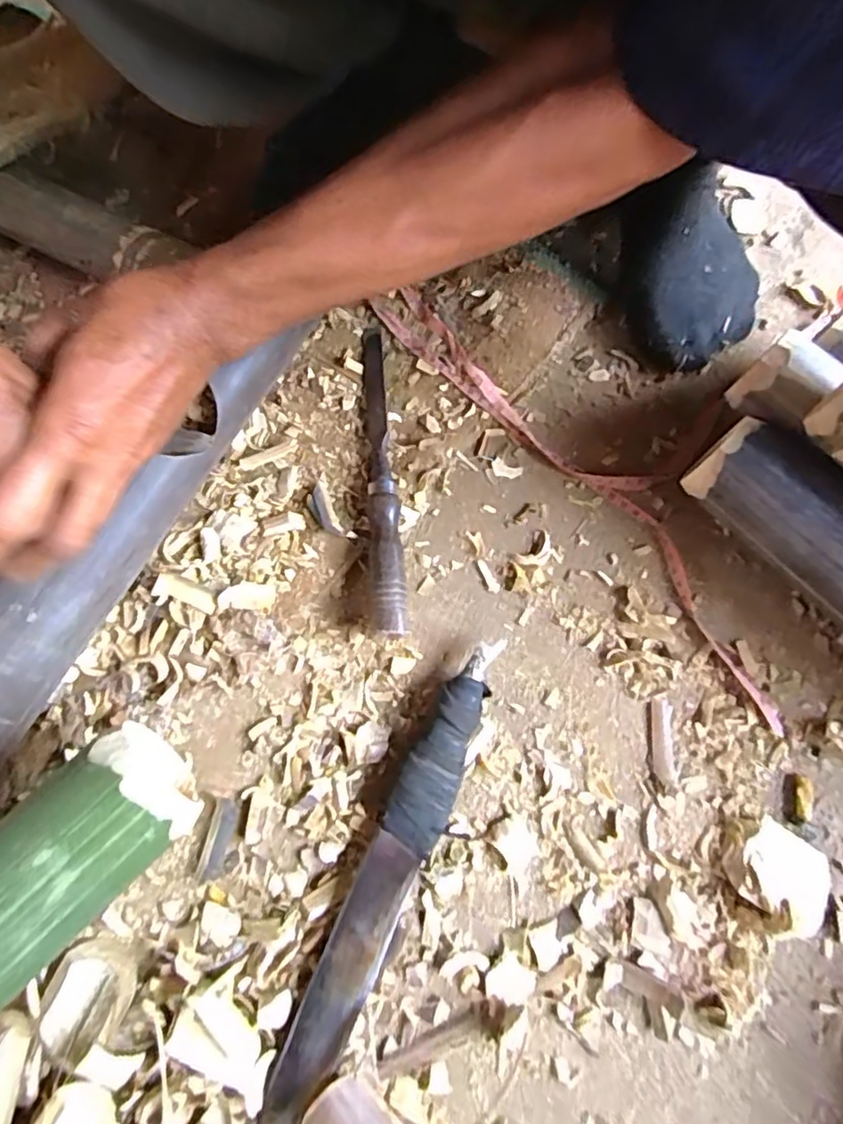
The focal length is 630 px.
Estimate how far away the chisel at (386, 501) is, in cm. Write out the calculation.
Edge pixels: (380, 330), (388, 636)
Physical size ≈ 22.4 cm
Size in the image = √((388 - 380)² + (636 - 330)²) = 306 px
Distance from the camera = focal length · physical size / size in the image = 630 · 22.4 / 306 = 46.1 cm
